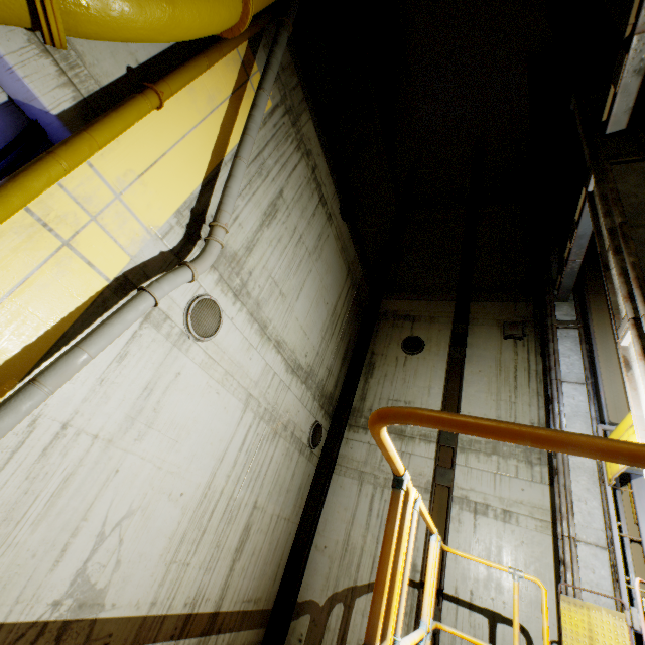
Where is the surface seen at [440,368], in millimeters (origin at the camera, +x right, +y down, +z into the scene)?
(3999, 1549, 10891)

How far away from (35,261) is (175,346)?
2.12 meters

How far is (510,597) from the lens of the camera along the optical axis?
277 inches

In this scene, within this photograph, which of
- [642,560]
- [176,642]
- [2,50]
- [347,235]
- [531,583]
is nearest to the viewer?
[2,50]

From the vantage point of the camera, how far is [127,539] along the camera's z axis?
4645mm

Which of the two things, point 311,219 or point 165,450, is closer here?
point 165,450

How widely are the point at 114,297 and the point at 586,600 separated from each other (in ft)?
27.1

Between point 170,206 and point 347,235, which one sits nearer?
point 170,206

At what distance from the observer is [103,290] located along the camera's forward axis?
418cm

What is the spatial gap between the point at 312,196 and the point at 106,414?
7133 mm

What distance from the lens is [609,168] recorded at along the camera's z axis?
4.73 m

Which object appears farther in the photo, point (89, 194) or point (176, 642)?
point (176, 642)

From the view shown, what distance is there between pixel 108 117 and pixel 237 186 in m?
1.93

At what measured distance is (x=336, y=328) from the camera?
35.4 feet

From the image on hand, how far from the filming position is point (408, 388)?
35.5 feet

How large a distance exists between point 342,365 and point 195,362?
6.56 meters

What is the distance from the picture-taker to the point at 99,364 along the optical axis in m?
4.18

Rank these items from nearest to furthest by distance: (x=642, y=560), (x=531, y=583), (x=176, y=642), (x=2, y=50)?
1. (x=2, y=50)
2. (x=642, y=560)
3. (x=176, y=642)
4. (x=531, y=583)

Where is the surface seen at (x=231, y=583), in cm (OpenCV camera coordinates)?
(-190, 542, 671)

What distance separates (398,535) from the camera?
228cm

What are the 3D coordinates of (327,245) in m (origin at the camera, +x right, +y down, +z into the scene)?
(0.14, -2.36, 9.88)

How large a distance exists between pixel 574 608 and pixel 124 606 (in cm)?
633

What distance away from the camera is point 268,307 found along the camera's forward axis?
738 centimetres
